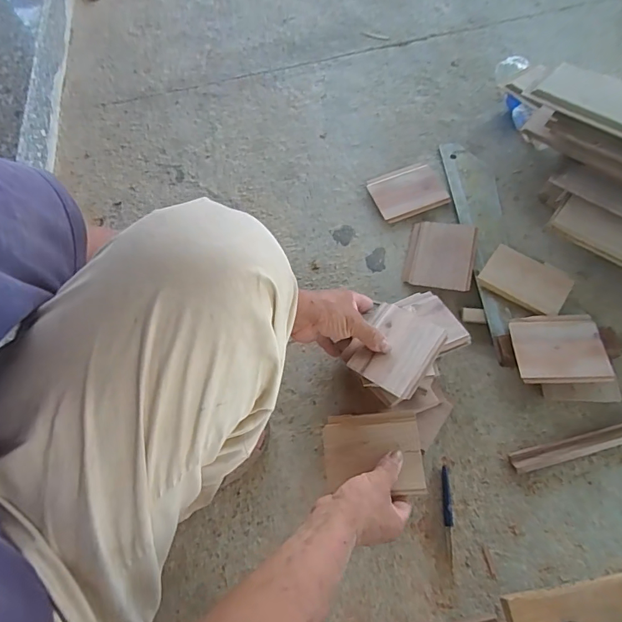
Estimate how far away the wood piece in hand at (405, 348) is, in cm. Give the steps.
Endpoints: (425, 318), (374, 386)
Actual size ≈ 11.0 cm
Size in the image = sqrt((425 - 374)^2 + (386 - 318)^2) = 85 px
Focal length ≈ 450 px
Depth = focal length * actual size / size in the image = 450 * 11.0 / 85 = 58.2 cm
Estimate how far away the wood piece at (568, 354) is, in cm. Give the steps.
Endpoints: (514, 351), (605, 348)
Actual size ≈ 12.5 cm
Size in the image = sqrt((605 - 514)^2 + (351 - 348)^2) = 91 px
Depth = focal length * actual size / size in the image = 450 * 12.5 / 91 = 61.8 cm
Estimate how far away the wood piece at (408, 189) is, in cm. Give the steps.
Endpoints: (375, 205), (441, 180)
Actual size ≈ 12.5 cm
Size in the image = sqrt((441 - 375)^2 + (205 - 180)^2) = 71 px
Depth = focal length * actual size / size in the image = 450 * 12.5 / 71 = 79.2 cm
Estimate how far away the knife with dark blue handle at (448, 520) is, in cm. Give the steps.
Endpoints: (443, 464), (453, 576)
Actual size ≈ 14.3 cm
Size in the image = sqrt((453 - 443)^2 + (576 - 464)^2) = 112 px
Depth = focal length * actual size / size in the image = 450 * 14.3 / 112 = 57.5 cm
